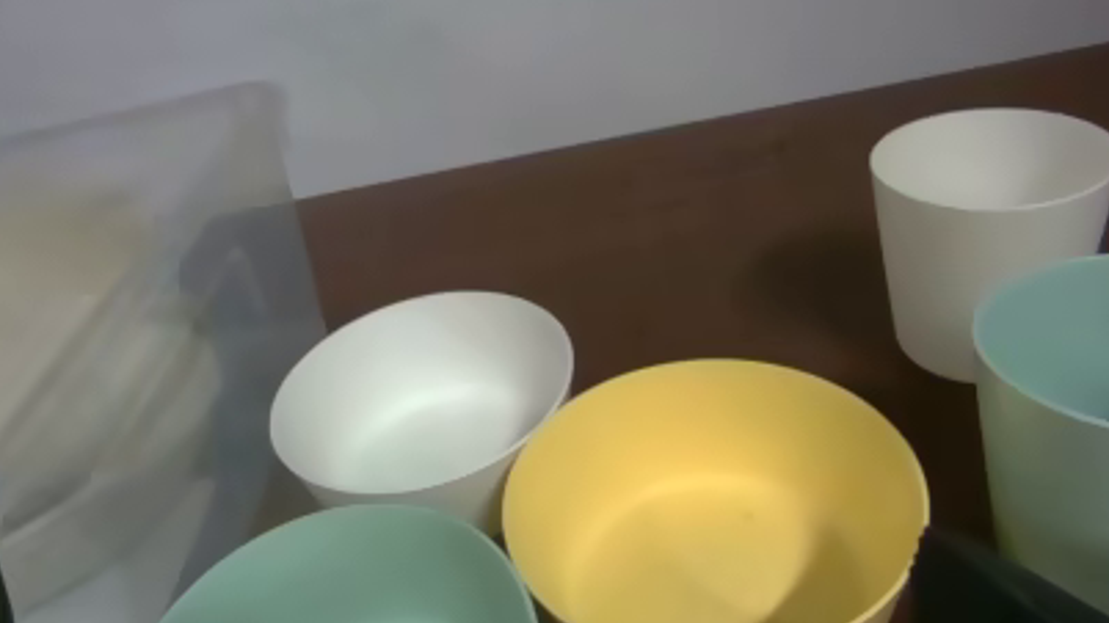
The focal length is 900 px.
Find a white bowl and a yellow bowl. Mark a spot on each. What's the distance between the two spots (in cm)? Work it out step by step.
White bowl: at (409, 409), depth ≈ 40.0 cm
Yellow bowl: at (715, 492), depth ≈ 31.7 cm
Gap across the image ≈ 11.2 cm
Depth gap = 40.0 - 31.7 = 8.3 cm
Total distance = sqrt(gap across the image^2 + depth gap^2) = sqrt(11.2^2 + 8.3^2) = 13.9 cm
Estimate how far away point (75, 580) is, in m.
0.260
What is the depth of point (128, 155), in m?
0.434
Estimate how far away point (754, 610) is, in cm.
27.6
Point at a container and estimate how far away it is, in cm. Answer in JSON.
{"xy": [991, 177], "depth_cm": 34.4}
